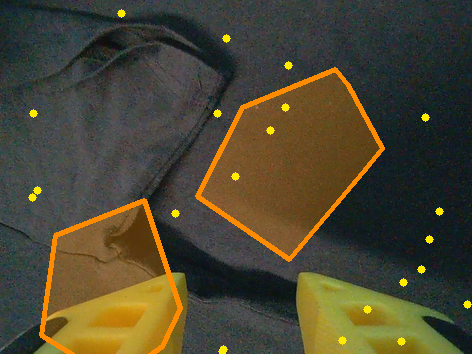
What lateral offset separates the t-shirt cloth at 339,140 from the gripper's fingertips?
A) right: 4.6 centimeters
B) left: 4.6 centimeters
A)
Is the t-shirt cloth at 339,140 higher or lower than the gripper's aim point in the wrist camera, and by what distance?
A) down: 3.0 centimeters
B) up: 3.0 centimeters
B)
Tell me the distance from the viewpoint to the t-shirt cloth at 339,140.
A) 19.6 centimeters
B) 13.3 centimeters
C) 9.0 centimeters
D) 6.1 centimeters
B)
